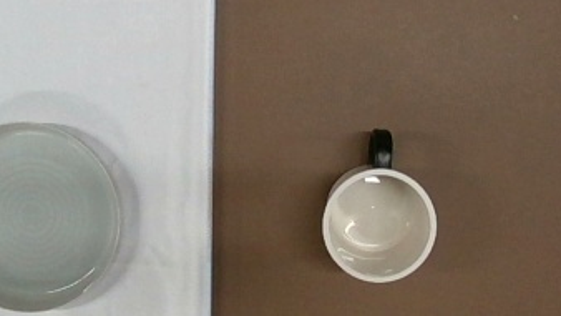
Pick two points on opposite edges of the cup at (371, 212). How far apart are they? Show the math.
Physical span ~ 10.7 cm
Edge pixels: (347, 172), (408, 273)
Span in the image = sqrt((408 - 347)**2 + (273 - 172)**2) = 118 px
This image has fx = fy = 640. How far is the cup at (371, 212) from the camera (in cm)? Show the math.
Distance from the camera = focal length * physical span / span in the image = 640 * 10.7 / 118 = 58.0 cm
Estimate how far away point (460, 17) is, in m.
0.601
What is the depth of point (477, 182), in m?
0.614
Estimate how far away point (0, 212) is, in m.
0.626
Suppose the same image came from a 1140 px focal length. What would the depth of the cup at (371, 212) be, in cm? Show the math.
Distance from the camera = focal length * physical span / span in the image = 1140 * 10.7 / 118 = 103.4 cm
